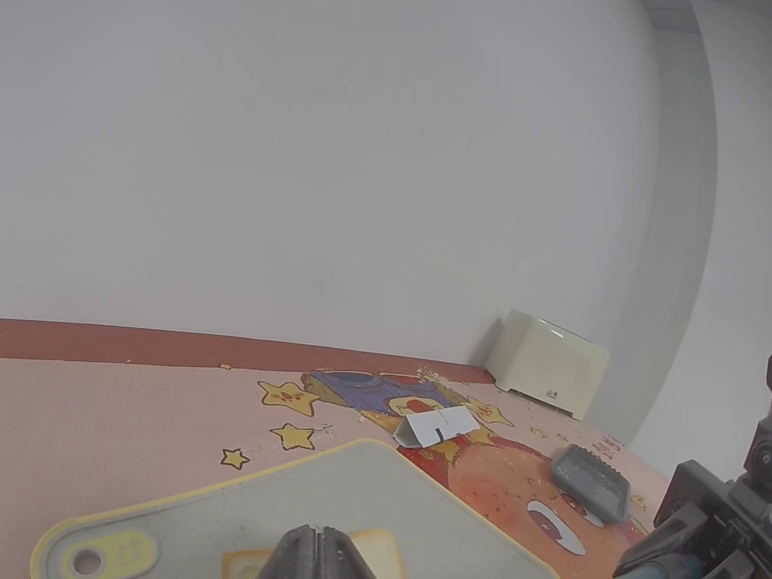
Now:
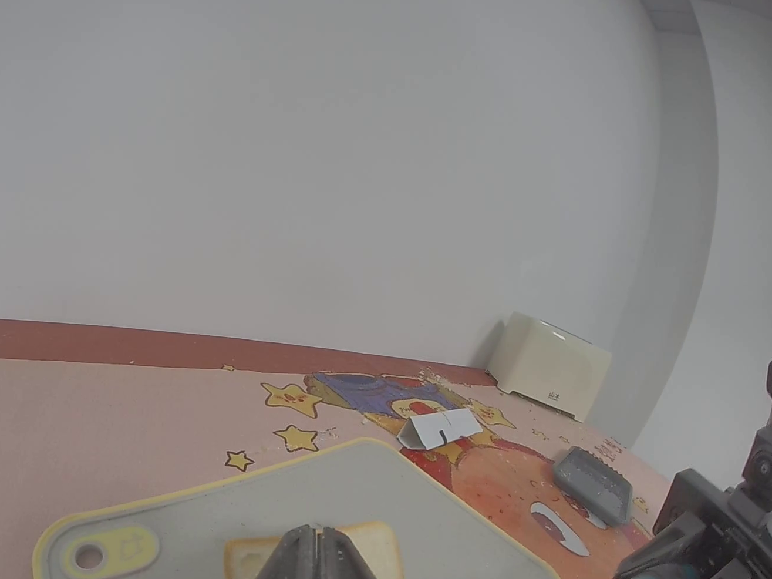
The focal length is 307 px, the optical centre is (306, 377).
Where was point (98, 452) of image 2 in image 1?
[95, 450]
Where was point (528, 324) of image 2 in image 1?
[526, 322]
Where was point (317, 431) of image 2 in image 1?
[314, 429]
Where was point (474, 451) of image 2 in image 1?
[471, 449]
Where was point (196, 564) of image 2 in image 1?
[191, 561]
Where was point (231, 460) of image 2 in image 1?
[227, 458]
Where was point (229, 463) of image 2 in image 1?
[225, 461]
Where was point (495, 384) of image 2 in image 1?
[493, 382]
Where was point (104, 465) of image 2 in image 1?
[100, 464]
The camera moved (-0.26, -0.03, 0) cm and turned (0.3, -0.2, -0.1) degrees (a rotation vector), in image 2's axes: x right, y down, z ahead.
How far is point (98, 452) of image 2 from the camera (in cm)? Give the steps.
Same point in image 1: (95, 450)
Lens distortion: too large to triangulate
Depth ≈ 17.4 cm
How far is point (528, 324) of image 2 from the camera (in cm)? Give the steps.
Same point in image 1: (526, 322)
Lens distortion: too large to triangulate
Depth ≈ 52.1 cm
